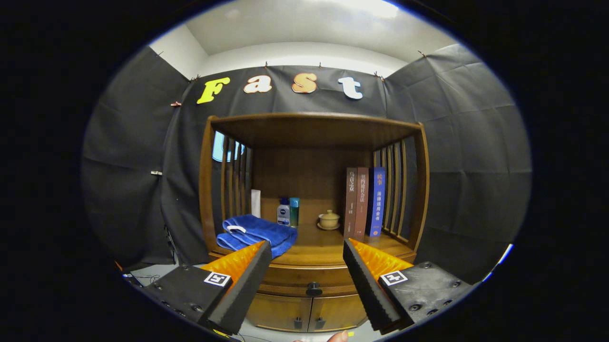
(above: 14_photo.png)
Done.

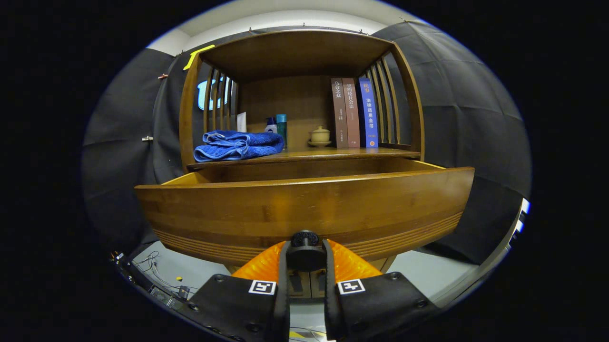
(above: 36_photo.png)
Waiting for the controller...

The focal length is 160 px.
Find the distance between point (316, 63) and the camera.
~420 mm.
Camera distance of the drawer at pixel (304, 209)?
~140 mm.
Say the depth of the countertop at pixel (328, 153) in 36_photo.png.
~300 mm.
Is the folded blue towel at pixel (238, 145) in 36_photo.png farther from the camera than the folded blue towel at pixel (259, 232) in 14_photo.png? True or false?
False.
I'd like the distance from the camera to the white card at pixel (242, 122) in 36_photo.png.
~491 mm.
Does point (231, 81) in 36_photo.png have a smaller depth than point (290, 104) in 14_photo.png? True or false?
True.
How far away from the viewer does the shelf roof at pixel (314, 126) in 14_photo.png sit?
~382 mm.
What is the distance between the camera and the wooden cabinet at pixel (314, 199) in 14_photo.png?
~642 mm.
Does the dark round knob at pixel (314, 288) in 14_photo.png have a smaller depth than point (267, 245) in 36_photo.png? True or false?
False.
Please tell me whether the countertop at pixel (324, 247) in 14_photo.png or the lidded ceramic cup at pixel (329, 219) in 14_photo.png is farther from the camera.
The lidded ceramic cup.
